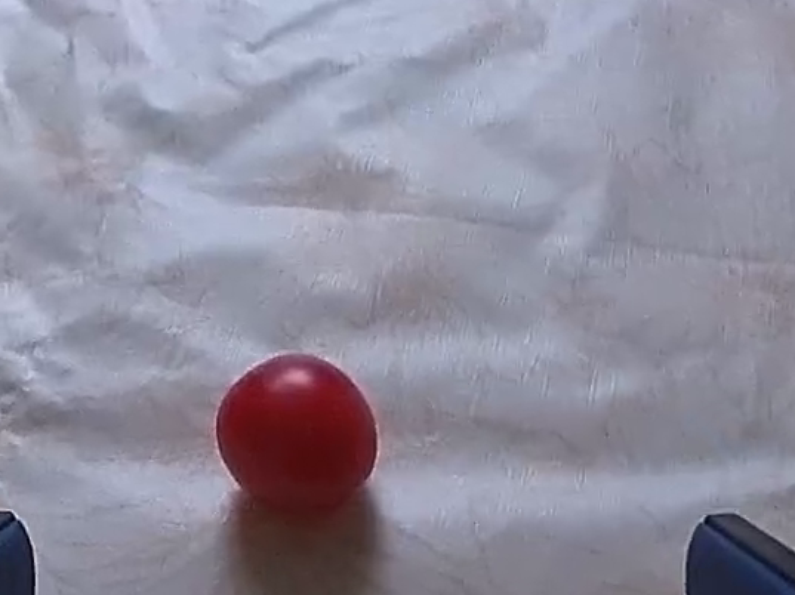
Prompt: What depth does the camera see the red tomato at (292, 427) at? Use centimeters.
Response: 21.6cm

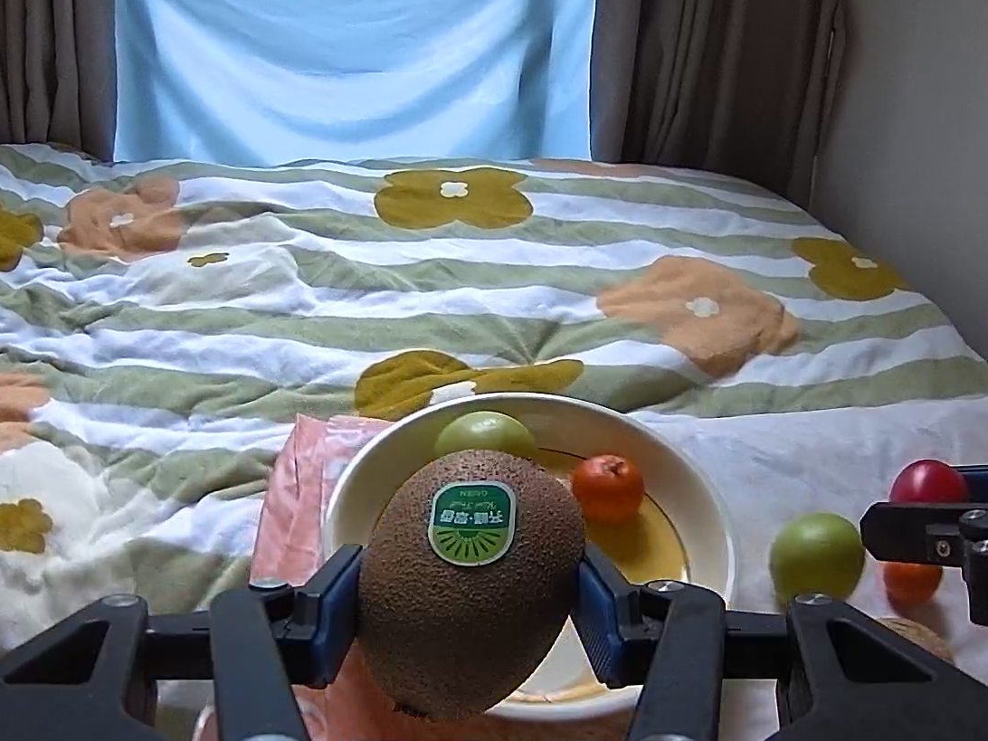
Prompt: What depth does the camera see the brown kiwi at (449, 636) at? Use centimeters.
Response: 12.2cm

